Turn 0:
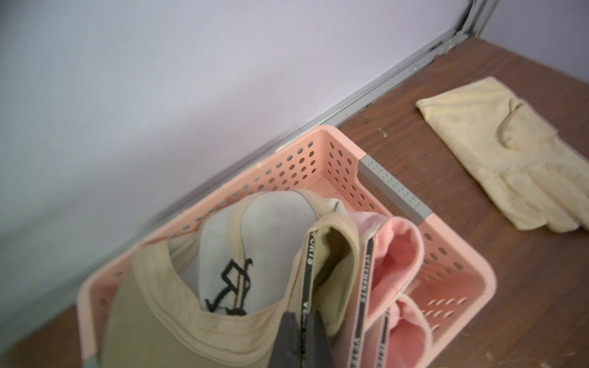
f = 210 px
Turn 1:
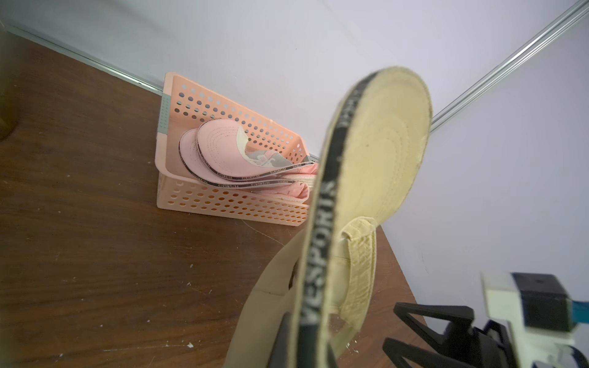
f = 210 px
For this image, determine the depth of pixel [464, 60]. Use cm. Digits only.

53.2

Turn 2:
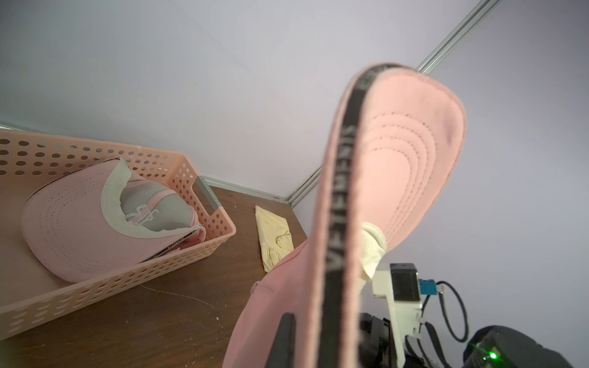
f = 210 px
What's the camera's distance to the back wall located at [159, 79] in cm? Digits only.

37.5

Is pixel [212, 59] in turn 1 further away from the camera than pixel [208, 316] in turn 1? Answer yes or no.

yes

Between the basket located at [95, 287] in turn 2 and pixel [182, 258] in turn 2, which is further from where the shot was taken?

pixel [182, 258] in turn 2

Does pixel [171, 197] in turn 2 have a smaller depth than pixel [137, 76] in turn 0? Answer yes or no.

no

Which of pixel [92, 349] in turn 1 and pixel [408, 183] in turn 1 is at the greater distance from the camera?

pixel [92, 349] in turn 1

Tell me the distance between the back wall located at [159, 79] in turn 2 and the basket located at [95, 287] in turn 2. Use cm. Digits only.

33.0

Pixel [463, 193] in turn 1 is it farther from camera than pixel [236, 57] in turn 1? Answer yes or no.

yes

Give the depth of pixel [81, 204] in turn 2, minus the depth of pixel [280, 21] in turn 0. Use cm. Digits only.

8.1

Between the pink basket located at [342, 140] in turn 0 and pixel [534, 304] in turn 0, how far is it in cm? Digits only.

25.5

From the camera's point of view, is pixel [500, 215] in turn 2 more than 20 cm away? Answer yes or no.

yes

